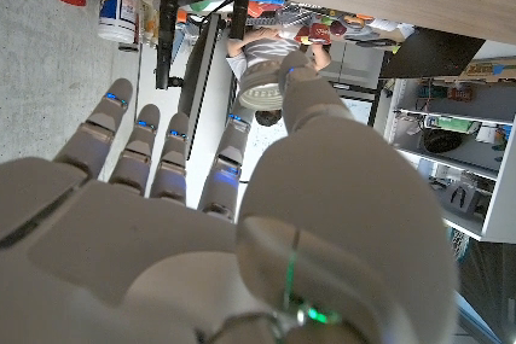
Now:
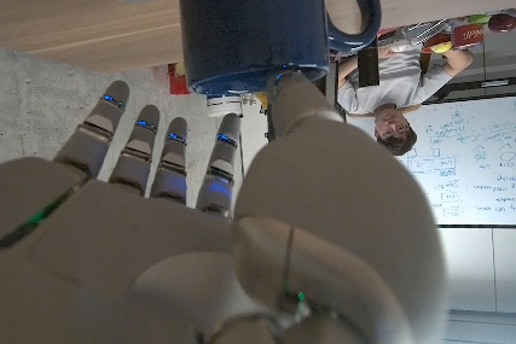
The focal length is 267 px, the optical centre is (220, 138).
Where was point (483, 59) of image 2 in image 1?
[340, 68]
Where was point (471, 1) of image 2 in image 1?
out of view
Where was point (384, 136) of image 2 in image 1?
[260, 107]
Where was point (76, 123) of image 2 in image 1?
out of view
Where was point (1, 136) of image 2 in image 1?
out of view
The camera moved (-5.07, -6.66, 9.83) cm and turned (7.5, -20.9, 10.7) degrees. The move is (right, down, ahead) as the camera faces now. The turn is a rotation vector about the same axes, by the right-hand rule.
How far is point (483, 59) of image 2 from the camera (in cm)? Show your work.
In image 1: (340, 68)
Lens distortion: small, but non-square pixels can throw off triangulation
Estimated depth ≈ 183.4 cm
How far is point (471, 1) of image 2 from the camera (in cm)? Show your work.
In image 1: out of view, so can't triangulate
Estimated depth ≈ 35.3 cm
